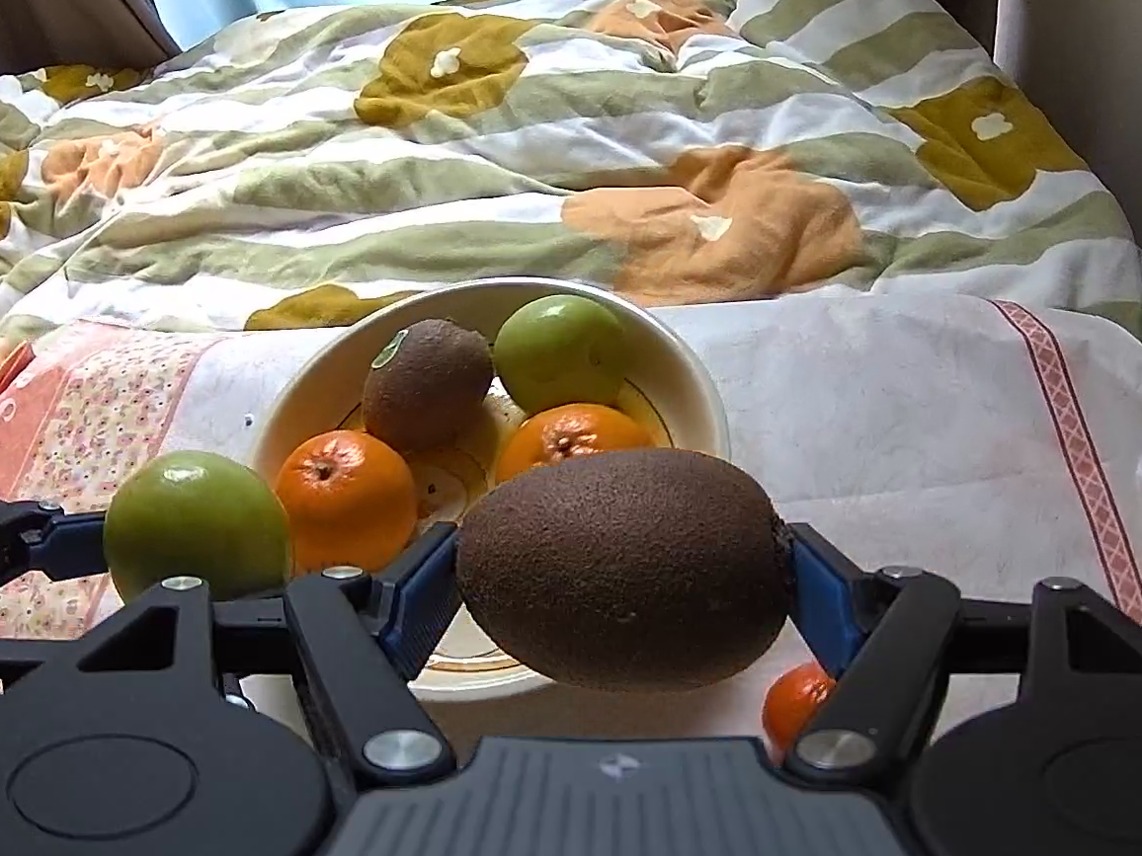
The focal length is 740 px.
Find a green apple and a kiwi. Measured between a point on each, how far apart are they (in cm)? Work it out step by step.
Green apple: pixel (558, 350), depth ~ 28.8 cm
Kiwi: pixel (624, 568), depth ~ 11.0 cm
Difference across the image ~ 4.3 cm
Depth difference = 28.8 - 11.0 = 17.8 cm
Total distance = sqrt(difference across the image**2 + depth difference**2) = sqrt(4.3**2 + 17.8**2) = 18.3 cm
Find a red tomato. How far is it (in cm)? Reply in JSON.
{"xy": [800, 688], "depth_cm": 21.0}
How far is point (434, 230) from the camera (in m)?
0.705
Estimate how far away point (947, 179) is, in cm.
71.1
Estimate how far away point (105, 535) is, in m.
0.154
